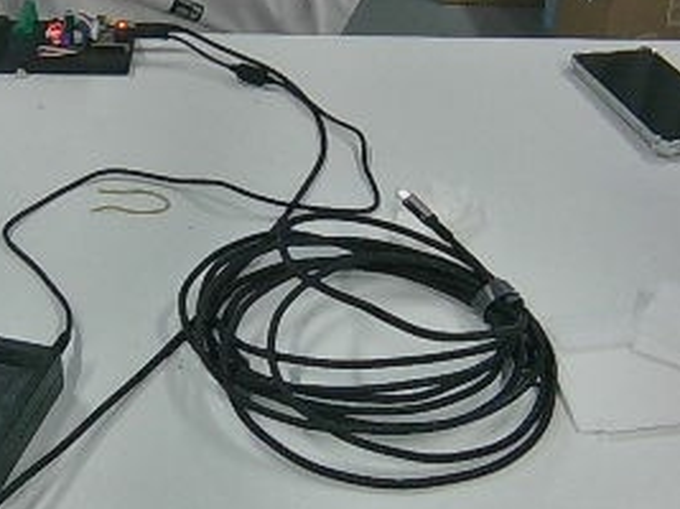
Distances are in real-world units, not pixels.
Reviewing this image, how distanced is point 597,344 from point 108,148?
0.390m

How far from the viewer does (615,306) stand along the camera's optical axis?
75.2cm

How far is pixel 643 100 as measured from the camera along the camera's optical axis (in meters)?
0.961

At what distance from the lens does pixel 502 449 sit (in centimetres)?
64.0

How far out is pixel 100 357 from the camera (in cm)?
68.7

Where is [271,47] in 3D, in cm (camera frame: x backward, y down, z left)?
(-103.8, -18.0, 6.0)

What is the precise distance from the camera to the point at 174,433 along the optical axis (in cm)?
63.7

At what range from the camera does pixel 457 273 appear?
74.9 centimetres

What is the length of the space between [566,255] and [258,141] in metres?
0.254

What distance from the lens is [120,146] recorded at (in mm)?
890

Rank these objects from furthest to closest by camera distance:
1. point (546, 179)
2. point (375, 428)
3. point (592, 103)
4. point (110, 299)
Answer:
point (592, 103) → point (546, 179) → point (110, 299) → point (375, 428)

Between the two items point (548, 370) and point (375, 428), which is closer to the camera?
point (375, 428)

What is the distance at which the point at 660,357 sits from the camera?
0.711 m

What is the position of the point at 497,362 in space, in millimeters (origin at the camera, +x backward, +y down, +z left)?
(-688, 63, -90)

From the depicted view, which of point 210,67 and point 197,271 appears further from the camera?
point 210,67

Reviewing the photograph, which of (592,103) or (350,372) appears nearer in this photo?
(350,372)

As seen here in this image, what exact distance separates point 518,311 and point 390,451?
0.139 m

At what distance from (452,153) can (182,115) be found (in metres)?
0.213

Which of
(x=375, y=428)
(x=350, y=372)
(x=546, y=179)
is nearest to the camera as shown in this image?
(x=375, y=428)

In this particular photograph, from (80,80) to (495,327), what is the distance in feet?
1.454

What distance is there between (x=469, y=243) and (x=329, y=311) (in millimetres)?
125

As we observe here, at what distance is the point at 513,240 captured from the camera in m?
0.807

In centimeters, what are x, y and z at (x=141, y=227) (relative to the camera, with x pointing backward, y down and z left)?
(-80.4, -1.8, 13.6)
